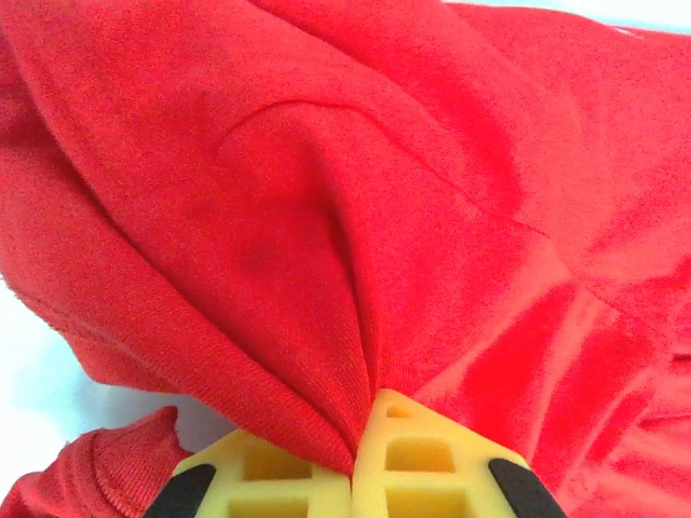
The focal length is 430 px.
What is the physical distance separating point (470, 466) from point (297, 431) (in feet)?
0.086

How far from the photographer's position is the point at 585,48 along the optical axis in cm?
14.5

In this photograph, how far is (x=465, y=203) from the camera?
0.133 metres

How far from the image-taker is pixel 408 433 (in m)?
0.073

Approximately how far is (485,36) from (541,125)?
0.113 ft

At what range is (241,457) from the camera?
0.215 ft

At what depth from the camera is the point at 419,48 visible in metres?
0.124

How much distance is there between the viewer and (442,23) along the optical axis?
0.411 ft

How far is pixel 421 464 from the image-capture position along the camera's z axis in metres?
0.073

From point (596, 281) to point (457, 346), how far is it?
0.232 ft

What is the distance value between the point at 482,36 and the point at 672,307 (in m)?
0.129

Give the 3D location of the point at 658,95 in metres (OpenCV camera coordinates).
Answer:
(0.114, -0.060, 0.154)

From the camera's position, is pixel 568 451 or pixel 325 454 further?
pixel 568 451

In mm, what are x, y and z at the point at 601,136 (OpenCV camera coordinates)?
(93, -44, 152)

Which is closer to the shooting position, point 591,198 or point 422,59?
point 422,59

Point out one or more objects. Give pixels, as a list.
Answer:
- red cloth [324, 216]

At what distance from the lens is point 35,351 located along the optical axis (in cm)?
15.2

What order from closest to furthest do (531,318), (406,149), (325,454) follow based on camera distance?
(325,454)
(406,149)
(531,318)
